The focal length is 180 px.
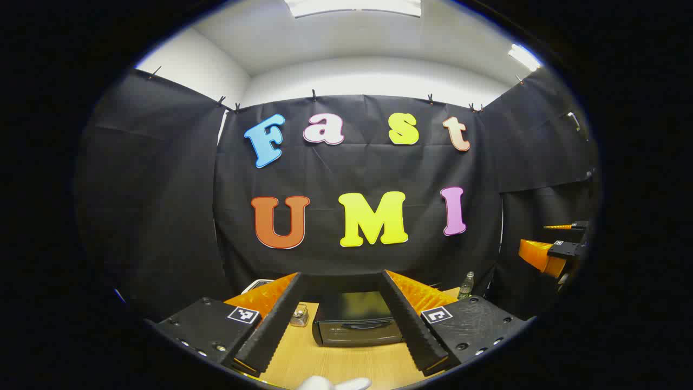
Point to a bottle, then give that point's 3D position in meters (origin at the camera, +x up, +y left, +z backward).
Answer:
[466, 285], at (-0.381, -0.477, -0.462)

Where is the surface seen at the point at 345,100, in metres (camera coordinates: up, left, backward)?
(0.643, -0.011, -0.838)

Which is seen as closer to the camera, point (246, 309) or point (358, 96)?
point (246, 309)

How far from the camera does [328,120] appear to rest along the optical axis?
82.8 centimetres

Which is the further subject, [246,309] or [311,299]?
[311,299]

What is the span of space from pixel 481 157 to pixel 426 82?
2.406 ft

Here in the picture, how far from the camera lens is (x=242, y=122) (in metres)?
0.818

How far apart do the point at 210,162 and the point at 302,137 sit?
531 millimetres

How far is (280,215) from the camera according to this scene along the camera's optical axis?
789mm

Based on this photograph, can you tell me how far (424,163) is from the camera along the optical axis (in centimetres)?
80.8

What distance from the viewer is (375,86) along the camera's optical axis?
88.2 centimetres

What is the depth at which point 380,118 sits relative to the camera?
0.830m

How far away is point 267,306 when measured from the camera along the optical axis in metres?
0.077

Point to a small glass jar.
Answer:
(299, 316)

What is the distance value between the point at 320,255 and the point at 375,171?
1.718 feet

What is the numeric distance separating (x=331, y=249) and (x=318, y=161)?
48.2cm

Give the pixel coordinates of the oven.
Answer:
[354,319]

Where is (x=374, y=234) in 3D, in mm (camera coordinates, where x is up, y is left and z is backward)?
(-184, -143, -783)

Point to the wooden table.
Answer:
[346,363]

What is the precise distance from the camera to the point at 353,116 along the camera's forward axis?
2.727 ft
